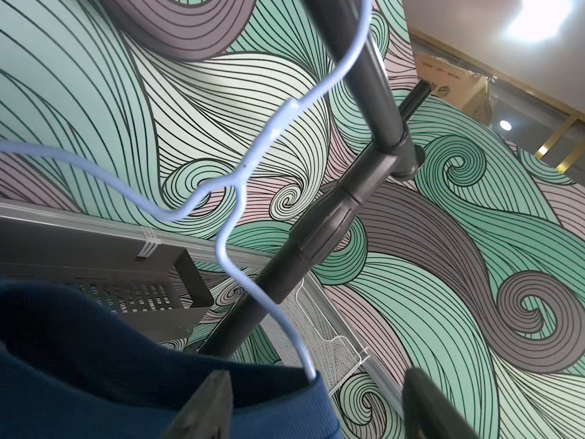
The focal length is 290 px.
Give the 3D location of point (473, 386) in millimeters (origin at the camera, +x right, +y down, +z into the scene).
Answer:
(352, 302, 534)

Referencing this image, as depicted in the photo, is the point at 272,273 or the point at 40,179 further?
the point at 40,179

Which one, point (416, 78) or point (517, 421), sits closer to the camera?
point (517, 421)

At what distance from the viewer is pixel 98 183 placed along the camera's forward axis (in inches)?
15.34

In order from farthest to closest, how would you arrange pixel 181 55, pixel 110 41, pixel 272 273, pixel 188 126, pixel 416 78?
pixel 416 78 → pixel 188 126 → pixel 181 55 → pixel 110 41 → pixel 272 273

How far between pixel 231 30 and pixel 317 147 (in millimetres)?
280

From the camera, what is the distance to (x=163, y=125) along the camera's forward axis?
15.24 inches

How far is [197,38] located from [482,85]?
5.988ft

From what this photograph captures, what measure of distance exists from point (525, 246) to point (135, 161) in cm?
68.6

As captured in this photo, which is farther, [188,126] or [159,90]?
[188,126]

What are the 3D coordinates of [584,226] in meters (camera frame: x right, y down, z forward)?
(0.539, 0.012, 0.487)

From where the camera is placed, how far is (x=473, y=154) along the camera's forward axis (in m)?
0.602

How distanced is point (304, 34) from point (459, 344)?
1.966 ft

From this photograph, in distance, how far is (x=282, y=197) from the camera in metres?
0.634

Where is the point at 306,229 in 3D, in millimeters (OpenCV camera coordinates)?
(10, 6, 196)

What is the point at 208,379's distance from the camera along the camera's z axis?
8.6 cm

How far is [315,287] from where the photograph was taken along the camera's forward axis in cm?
69.4

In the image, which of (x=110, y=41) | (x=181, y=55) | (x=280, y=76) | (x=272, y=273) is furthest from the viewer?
(x=280, y=76)

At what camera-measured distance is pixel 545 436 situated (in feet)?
1.541

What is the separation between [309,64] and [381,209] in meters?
0.364

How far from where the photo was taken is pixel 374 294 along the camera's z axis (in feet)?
2.164

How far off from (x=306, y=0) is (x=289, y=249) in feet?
0.457

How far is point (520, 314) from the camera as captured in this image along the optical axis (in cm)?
51.5
